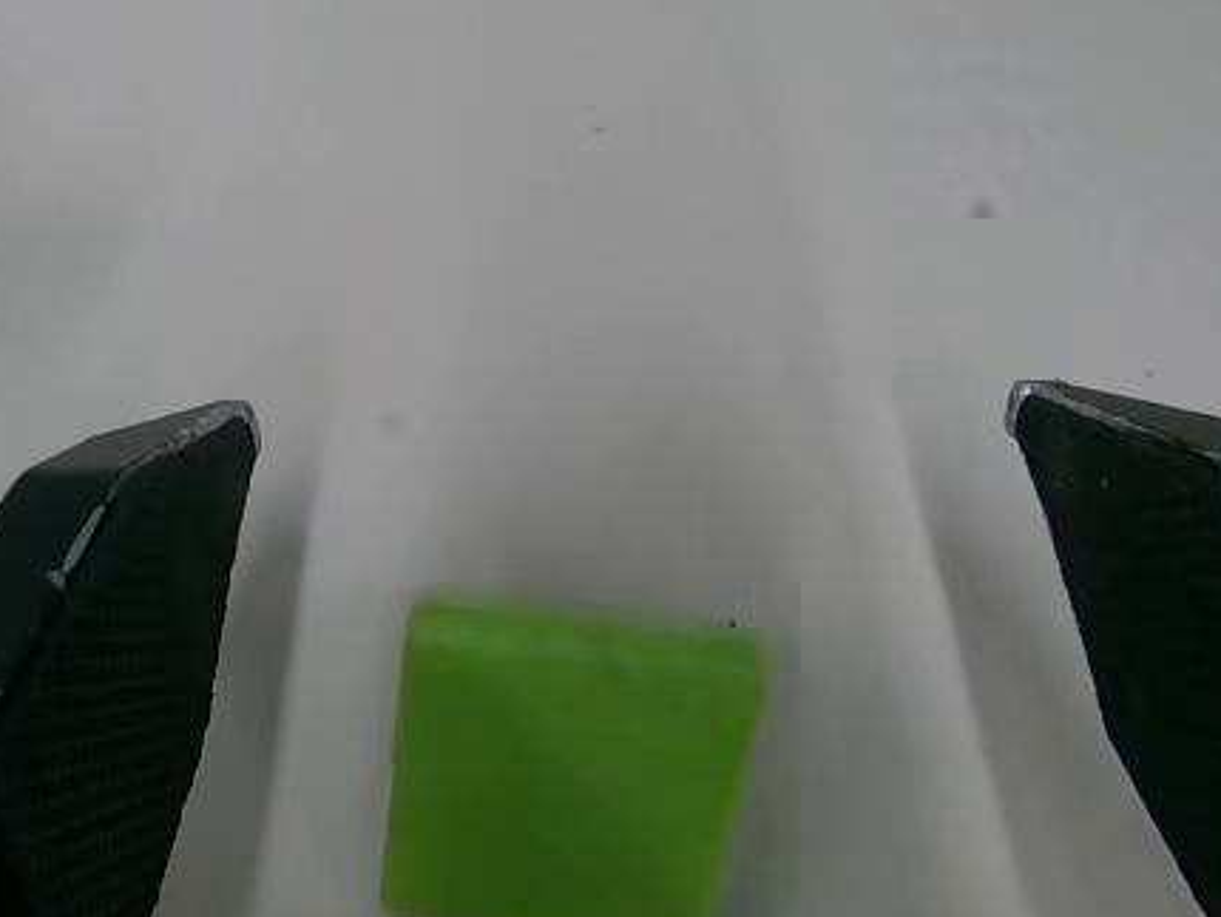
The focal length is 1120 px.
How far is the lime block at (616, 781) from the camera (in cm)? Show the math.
Physical size ≈ 2.9 cm
Endpoints: (391, 749), (740, 799)
Size in pixels = √((740 - 391)² + (799 - 749)²) = 353 px
Depth = focal length · physical size / size in pixels = 1120 · 2.9 / 353 = 9.2 cm
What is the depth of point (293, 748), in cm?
10.2
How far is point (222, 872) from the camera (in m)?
0.094
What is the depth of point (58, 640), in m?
0.062
